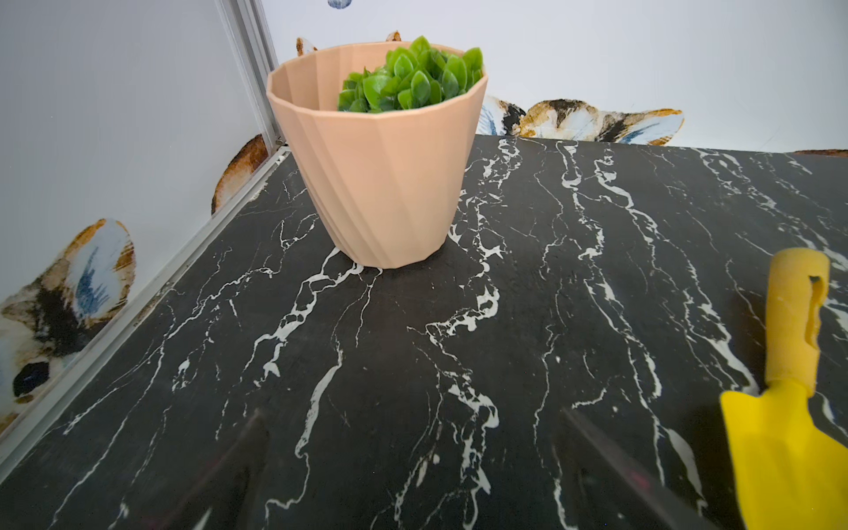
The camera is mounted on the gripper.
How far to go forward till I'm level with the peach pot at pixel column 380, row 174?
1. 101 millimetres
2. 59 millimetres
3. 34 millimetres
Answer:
1
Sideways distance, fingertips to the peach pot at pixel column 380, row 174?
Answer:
left by 19 millimetres
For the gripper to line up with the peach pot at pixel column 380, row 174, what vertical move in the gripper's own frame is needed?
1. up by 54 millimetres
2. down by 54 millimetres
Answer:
1
